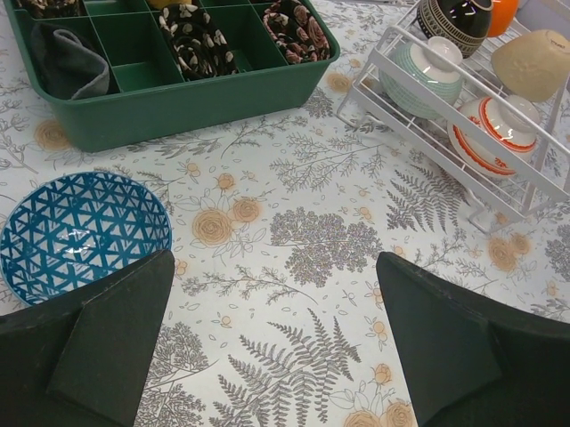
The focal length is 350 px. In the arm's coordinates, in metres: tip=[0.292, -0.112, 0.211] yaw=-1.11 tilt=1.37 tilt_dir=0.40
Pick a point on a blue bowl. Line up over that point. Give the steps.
Blue bowl: at (85, 224)
Spot straight below the gripper: (214, 332)
Gap right in the image ≈ -0.122 m
Gap up in the image ≈ 0.081 m
Image right, in the arm's axes = (cos(yaw), sin(yaw)) = (cos(-1.11), sin(-1.11)) = (0.445, -0.896)
Image up, in the arm's axes = (-sin(yaw), cos(yaw)) = (0.896, 0.445)
Move = gap right × image right + gap up × image up = -0.122 × (0.445, -0.896) + 0.081 × (0.896, 0.445) = (0.018, 0.145) m
Goal = tip + move = (0.292, -0.112) + (0.018, 0.145) = (0.310, 0.033) m
Length of the move = √(0.018² + 0.145²) = 0.146 m
Lined up before the move (within 0.02 m)? 0.146 ≥ 0.02, so no
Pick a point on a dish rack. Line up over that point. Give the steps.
Dish rack: at (539, 184)
Spot straight below the gripper: (214, 332)
Gap right in the image ≈ 0.310 m
Gap up in the image ≈ 0.148 m
Image right, in the arm's axes = (cos(yaw), sin(yaw)) = (cos(-1.11), sin(-1.11)) = (0.445, -0.896)
Image up, in the arm's axes = (-sin(yaw), cos(yaw)) = (0.896, 0.445)
Move = gap right × image right + gap up × image up = 0.310 × (0.445, -0.896) + 0.148 × (0.896, 0.445) = (0.271, -0.212) m
Goal = tip + move = (0.292, -0.112) + (0.271, -0.212) = (0.563, -0.324) m
Length of the move = √(0.271² + (-0.212)²) = 0.344 m
Lined up before the move (within 0.02 m)? 0.344 ≥ 0.02, so no
